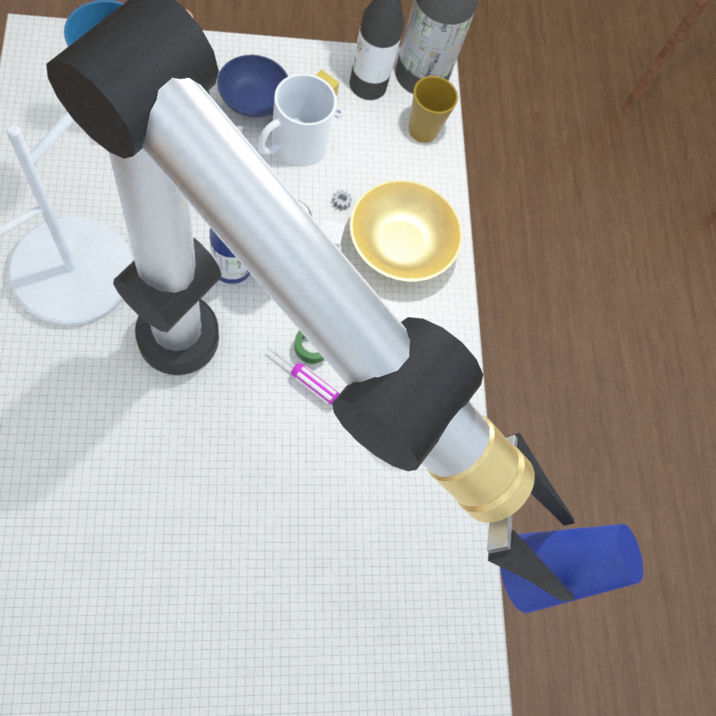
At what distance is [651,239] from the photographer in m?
1.976

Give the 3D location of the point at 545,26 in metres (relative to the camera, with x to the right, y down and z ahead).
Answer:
(0.515, -0.911, 2.168)

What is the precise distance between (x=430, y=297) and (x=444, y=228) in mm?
106

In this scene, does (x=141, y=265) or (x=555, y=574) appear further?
(x=141, y=265)

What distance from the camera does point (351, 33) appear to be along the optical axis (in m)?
2.062

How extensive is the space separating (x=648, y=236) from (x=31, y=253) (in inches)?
58.99

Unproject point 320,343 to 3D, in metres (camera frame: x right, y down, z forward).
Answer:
(-0.028, -0.011, 0.581)

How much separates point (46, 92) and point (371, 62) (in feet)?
1.565

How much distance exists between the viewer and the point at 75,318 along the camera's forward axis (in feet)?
3.359

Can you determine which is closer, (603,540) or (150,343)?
(603,540)

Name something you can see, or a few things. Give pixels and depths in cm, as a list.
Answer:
- mug [303,107]: 117.0 cm
- gear [341,203]: 114.3 cm

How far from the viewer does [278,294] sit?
22.58 inches

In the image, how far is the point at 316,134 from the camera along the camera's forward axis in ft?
3.614

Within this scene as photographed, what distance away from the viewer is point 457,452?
1.992 feet

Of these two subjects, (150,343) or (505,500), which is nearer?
(505,500)

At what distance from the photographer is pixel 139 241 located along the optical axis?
0.742 meters

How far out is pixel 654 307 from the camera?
6.260 ft

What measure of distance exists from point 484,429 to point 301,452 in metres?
0.439
